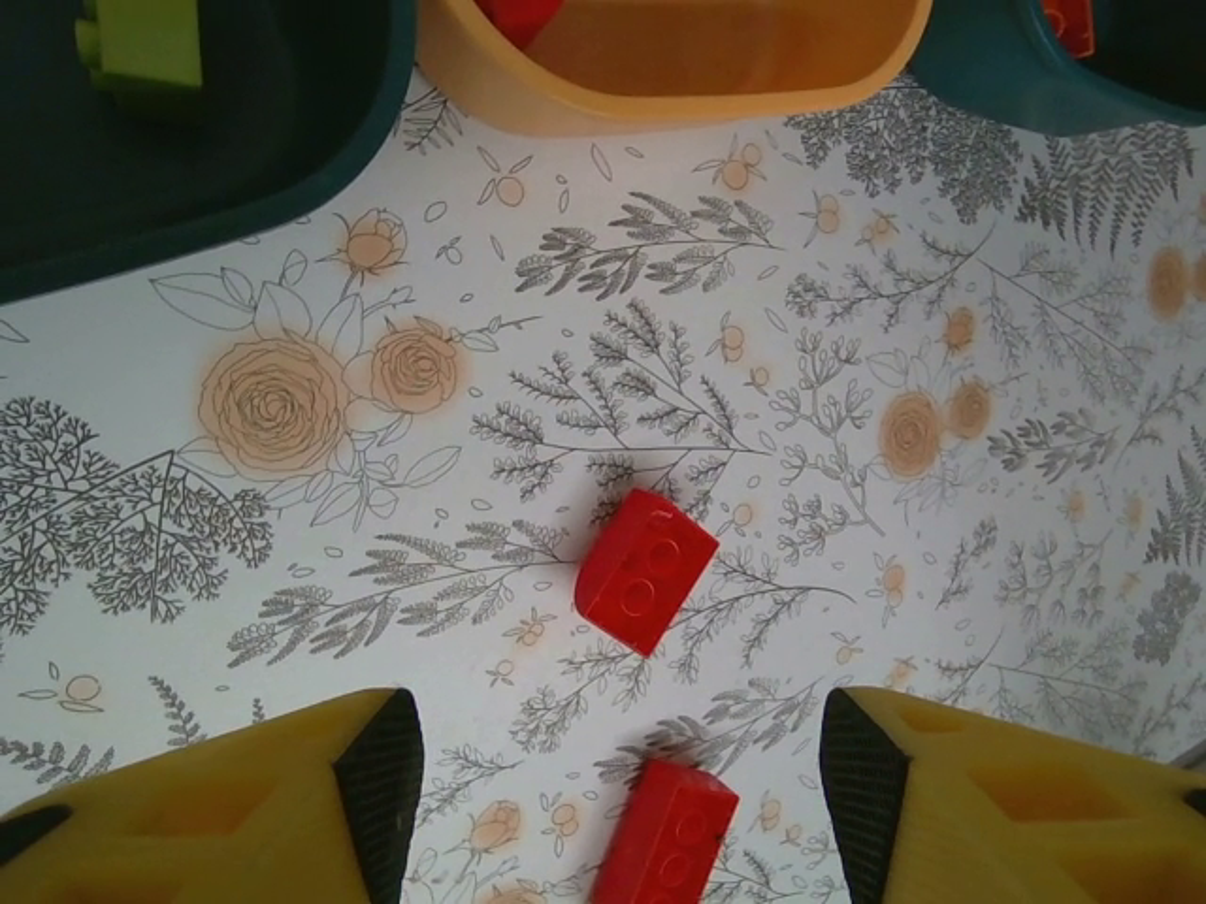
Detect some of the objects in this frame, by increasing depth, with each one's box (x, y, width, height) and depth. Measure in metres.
- green toy brick: [75, 0, 127, 111]; 0.160 m
- dark teal bin: [0, 0, 416, 303]; 0.197 m
- orange bin: [418, 0, 513, 136]; 0.241 m
- red toy brick: [575, 490, 143, 165]; 0.247 m
- red toy brick: [592, 761, 147, 143]; 0.262 m
- dark teal bin: [910, 0, 296, 136]; 0.265 m

